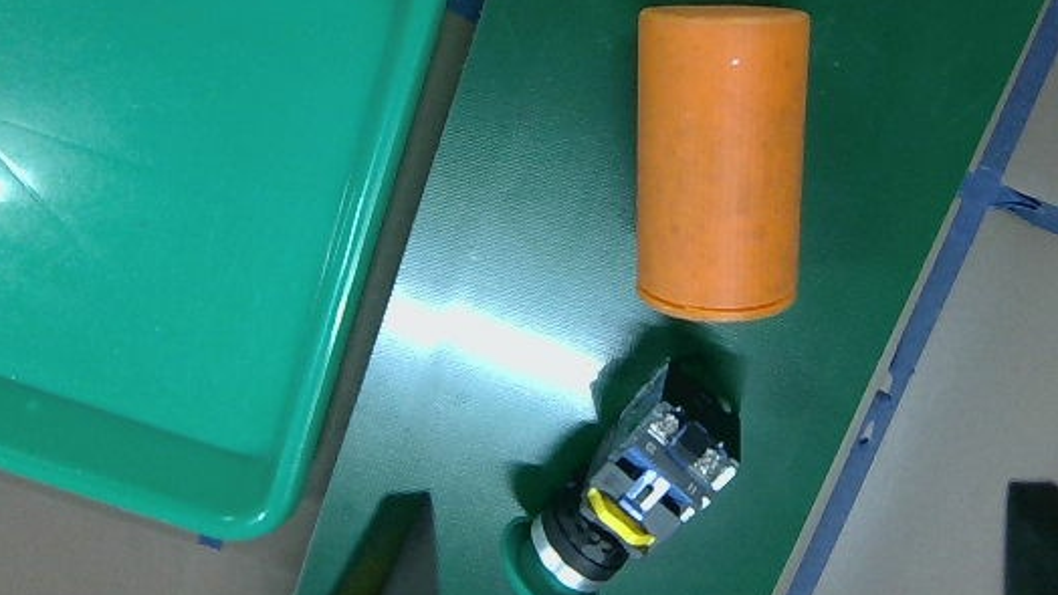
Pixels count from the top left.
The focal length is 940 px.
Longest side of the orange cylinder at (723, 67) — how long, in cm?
My estimate is 8.0 centimeters.
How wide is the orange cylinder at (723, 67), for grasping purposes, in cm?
Probably around 4.3 centimeters.
